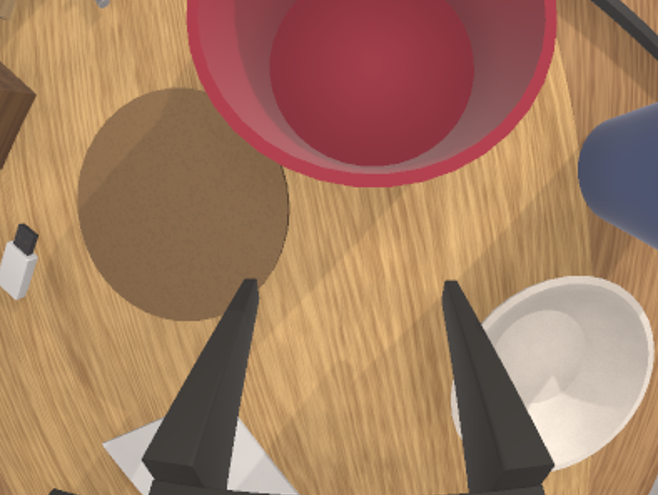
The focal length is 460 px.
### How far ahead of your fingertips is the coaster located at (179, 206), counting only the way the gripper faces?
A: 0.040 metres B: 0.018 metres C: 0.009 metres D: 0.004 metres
A: 0.040 metres

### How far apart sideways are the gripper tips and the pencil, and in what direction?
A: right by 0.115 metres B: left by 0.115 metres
A: right by 0.115 metres

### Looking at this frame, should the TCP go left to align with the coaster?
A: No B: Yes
B: Yes

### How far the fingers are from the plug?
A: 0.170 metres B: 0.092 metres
A: 0.170 metres

